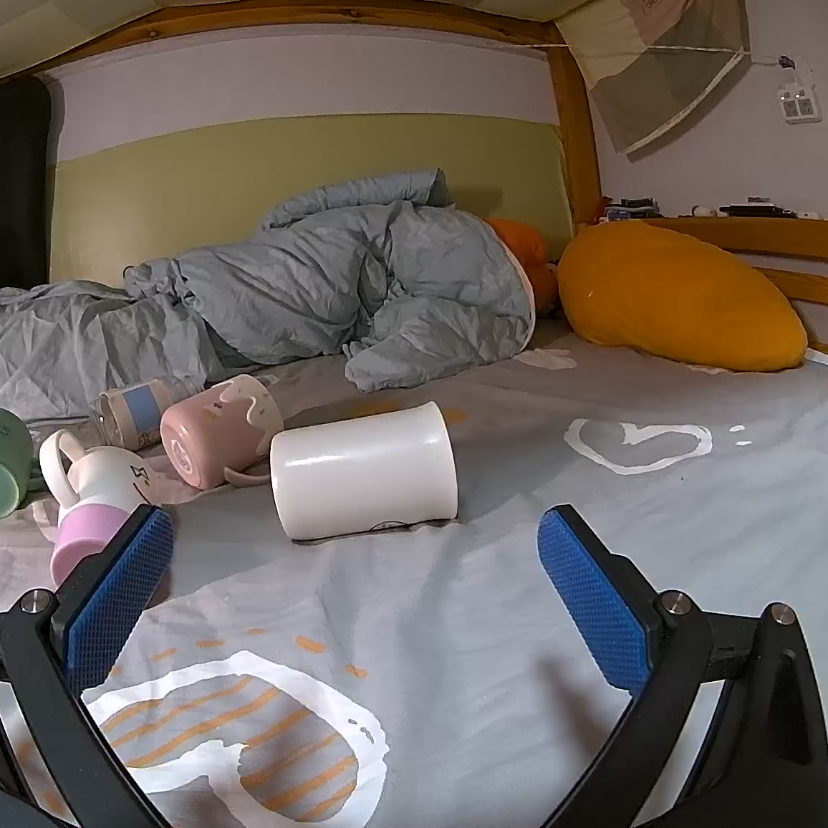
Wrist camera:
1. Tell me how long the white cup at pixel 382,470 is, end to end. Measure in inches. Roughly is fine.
4in
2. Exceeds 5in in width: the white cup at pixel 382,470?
No
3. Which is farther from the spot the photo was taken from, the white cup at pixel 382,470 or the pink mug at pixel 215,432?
The pink mug
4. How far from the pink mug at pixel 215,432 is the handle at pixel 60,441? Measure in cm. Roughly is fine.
14cm
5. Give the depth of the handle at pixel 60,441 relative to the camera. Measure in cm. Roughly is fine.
24cm
